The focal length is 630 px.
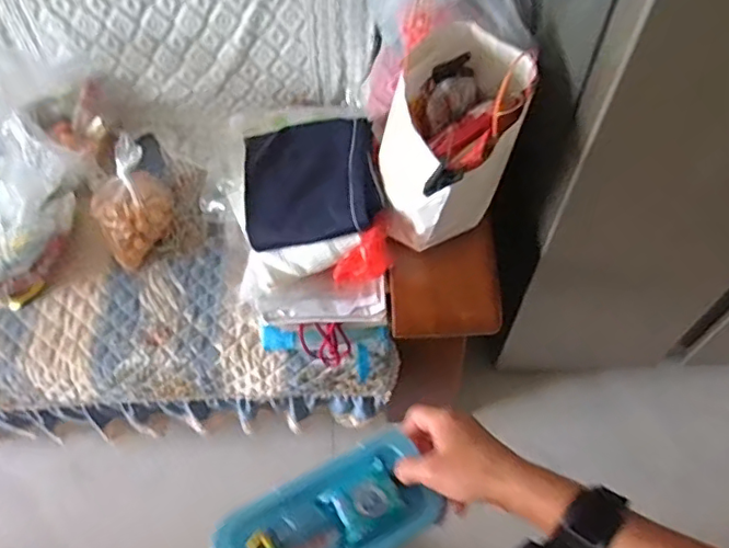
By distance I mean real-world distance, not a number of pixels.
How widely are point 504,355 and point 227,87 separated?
0.89m

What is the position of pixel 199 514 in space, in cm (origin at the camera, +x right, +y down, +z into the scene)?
(-35.0, 51.1, 132.9)

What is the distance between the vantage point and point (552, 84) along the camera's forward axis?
104.3 centimetres

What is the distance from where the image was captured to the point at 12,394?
1199mm

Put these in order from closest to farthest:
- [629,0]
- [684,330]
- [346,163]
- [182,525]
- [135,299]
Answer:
[629,0]
[346,163]
[135,299]
[182,525]
[684,330]

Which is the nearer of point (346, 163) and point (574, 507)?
point (574, 507)

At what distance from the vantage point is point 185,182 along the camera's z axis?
4.422 feet

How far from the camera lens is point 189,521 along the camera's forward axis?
4.363 feet

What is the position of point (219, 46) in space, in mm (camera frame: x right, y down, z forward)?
(-288, -450, 1240)

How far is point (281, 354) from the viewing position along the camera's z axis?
44.93 inches

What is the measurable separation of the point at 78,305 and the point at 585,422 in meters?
1.16

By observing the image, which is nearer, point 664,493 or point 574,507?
point 574,507

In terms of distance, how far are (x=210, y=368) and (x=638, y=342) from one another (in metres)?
0.99

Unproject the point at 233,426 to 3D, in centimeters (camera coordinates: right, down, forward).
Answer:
(-29.0, 33.8, 138.4)

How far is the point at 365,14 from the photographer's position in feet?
3.92

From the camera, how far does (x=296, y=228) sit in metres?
1.01

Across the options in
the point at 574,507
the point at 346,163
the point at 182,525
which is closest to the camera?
the point at 574,507

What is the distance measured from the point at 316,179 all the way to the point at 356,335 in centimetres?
27.7

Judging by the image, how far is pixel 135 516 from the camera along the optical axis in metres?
1.36

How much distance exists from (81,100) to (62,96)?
0.04 m

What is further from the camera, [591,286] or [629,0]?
[591,286]

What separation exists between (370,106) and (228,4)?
0.32 metres

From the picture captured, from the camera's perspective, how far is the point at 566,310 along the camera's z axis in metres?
1.47
